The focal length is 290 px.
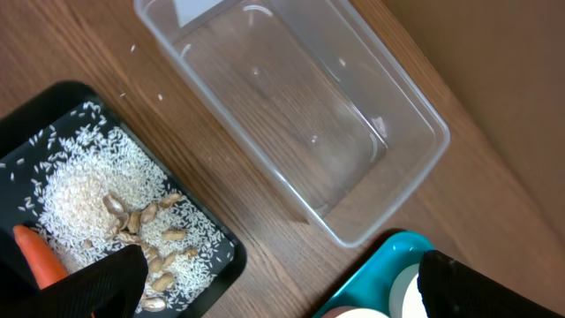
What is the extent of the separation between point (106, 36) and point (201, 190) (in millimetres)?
216

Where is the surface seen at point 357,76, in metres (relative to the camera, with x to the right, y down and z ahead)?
(0.096, -0.108, 0.372)

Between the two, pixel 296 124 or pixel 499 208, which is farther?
pixel 499 208

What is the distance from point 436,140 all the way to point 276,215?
207 mm

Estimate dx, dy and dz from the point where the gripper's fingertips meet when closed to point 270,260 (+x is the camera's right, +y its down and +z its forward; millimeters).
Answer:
(-15, 89, 256)

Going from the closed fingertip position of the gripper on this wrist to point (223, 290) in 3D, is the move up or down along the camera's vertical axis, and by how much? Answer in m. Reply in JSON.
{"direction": "down", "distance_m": 0.103}

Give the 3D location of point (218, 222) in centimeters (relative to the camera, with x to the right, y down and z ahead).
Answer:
(-7.7, 7.4, 33.8)

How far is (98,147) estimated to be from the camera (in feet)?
1.039

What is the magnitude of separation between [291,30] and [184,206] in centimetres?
27.6

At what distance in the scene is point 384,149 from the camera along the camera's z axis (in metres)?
0.411

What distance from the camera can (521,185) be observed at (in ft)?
1.521

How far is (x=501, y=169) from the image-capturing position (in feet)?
1.512

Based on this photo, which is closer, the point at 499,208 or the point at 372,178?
the point at 372,178

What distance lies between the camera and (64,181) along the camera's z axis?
303mm

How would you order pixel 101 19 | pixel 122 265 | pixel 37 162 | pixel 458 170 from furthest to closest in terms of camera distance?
pixel 458 170, pixel 101 19, pixel 37 162, pixel 122 265

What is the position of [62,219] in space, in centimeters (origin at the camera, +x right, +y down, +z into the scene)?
(-23.3, 6.3, 29.8)

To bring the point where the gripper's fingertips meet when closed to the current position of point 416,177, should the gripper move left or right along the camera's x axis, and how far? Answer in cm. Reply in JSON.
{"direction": "right", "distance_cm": 14.1}

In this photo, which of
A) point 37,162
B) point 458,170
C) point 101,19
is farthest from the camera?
point 458,170

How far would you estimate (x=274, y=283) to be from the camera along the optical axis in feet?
1.143

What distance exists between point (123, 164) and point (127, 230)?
73mm

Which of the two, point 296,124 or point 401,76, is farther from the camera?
point 296,124

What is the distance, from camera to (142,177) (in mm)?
324

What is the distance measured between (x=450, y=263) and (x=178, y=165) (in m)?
0.312

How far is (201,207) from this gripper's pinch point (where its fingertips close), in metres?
0.258

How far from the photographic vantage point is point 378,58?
32.6 centimetres

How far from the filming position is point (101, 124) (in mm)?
321

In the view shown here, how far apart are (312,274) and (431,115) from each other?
237 mm
